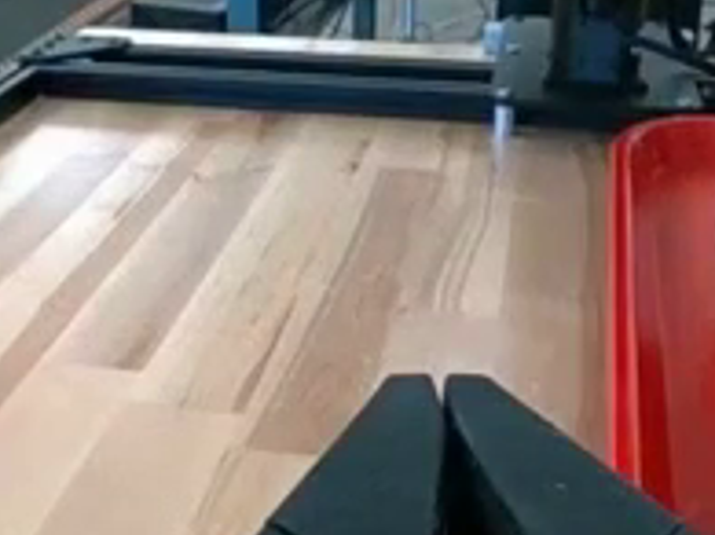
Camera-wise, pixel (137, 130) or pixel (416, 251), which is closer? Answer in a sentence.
Of pixel (137, 130) and pixel (416, 251), the one in front from the camera's view is pixel (416, 251).
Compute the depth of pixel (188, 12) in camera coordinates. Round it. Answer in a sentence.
Pixel (188, 12) sits 254 centimeters from the camera.
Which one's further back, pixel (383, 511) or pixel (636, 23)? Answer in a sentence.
When pixel (383, 511) and pixel (636, 23) are compared by camera distance, the farther is pixel (636, 23).
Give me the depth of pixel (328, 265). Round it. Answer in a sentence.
Pixel (328, 265) appears at a camera distance of 56 centimeters.
